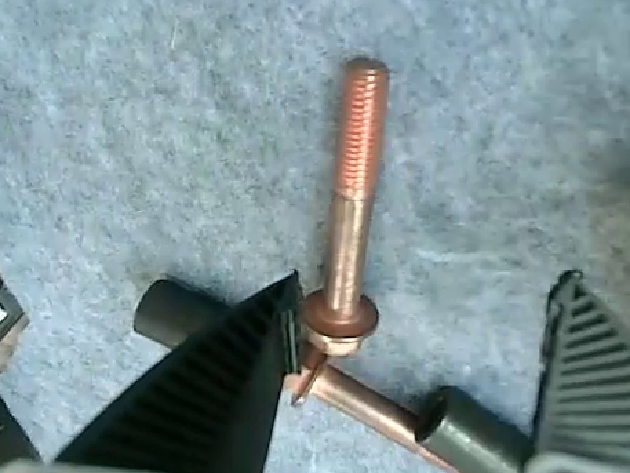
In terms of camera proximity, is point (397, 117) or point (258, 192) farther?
point (258, 192)

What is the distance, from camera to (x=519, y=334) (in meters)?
0.154

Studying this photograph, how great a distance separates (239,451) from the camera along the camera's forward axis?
0.322 ft

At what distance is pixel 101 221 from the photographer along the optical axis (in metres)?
0.192

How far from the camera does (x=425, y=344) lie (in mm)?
168

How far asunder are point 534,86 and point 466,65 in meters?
0.014

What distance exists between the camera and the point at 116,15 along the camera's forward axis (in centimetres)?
15.0

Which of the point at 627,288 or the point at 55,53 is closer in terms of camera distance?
the point at 627,288

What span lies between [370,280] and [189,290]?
60 millimetres

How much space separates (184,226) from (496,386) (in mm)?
96

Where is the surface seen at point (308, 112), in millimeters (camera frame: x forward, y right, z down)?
(143, -2, -29)

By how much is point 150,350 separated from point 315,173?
4.02 inches

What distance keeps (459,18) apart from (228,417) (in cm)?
8.4

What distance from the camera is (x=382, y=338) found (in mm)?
172

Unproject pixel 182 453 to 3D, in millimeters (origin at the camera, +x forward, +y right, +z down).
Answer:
(88, -18, 30)

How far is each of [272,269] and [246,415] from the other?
0.076m

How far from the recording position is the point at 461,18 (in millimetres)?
119

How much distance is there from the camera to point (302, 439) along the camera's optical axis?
0.690 feet

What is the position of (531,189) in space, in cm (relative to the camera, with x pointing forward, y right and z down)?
(13.3, 4.6, -1.0)

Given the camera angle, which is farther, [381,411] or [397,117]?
[381,411]

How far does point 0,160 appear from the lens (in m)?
0.194

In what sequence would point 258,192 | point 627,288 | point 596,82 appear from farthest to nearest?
1. point 258,192
2. point 627,288
3. point 596,82

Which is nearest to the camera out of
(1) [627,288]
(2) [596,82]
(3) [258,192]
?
(2) [596,82]
